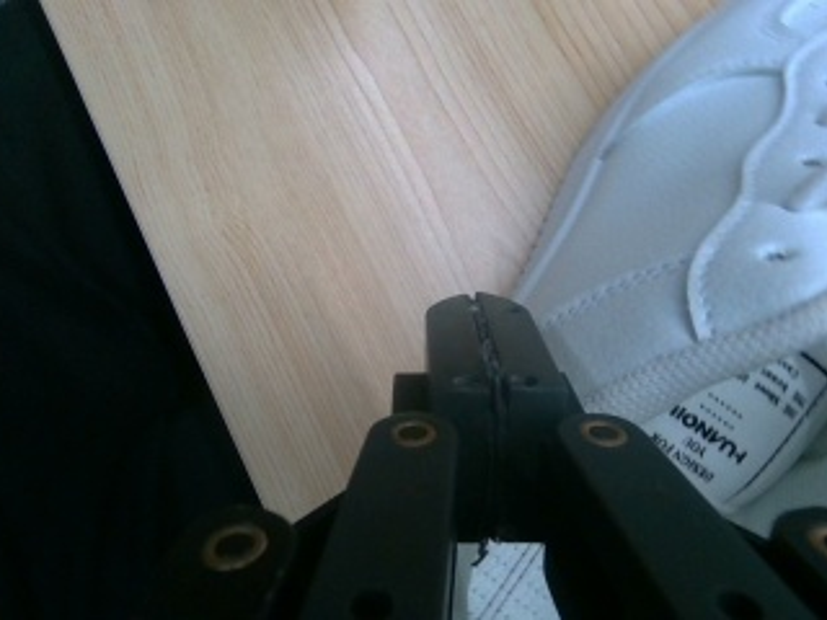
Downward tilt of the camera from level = 79°
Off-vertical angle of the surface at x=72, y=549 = 51°
